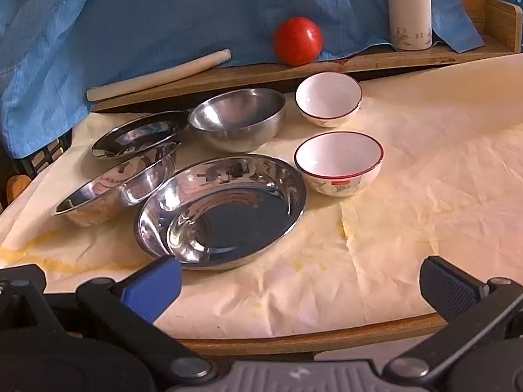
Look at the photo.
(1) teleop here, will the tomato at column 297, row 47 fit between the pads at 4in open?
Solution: Yep
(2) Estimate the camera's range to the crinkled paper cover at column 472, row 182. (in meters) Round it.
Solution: About 0.35m
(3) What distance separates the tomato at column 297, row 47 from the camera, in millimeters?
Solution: About 492mm
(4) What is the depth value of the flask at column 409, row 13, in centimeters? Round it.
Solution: About 49cm
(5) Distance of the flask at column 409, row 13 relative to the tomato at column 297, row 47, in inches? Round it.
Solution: About 7in
